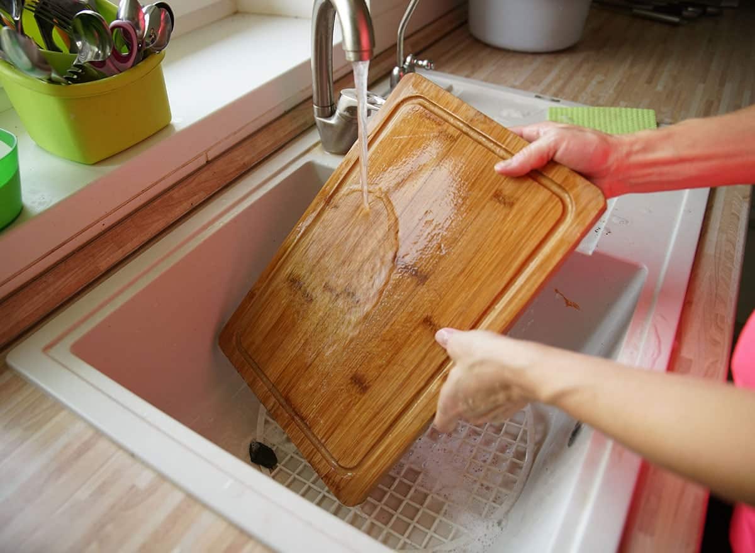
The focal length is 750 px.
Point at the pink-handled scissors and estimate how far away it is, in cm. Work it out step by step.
Position in the image: (117, 56)
Edges: (109, 75), (131, 23)
Size in the image = √((131 - 109)² + (75 - 23)²) = 56 px
Physical size ≈ 6.5 cm
Depth = focal length · physical size / size in the image = 750 · 6.5 / 56 = 87.1 cm
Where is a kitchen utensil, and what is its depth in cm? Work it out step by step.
Position in the image: (397, 279)
Edges: (289, 433), (509, 131)
Size in the image = √((509 - 289)² + (433 - 131)²) = 374 px
Physical size ≈ 43.0 cm
Depth = focal length · physical size / size in the image = 750 · 43.0 / 374 = 86.2 cm
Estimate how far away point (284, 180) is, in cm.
105.5
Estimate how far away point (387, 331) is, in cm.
84.9
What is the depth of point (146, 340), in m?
0.91
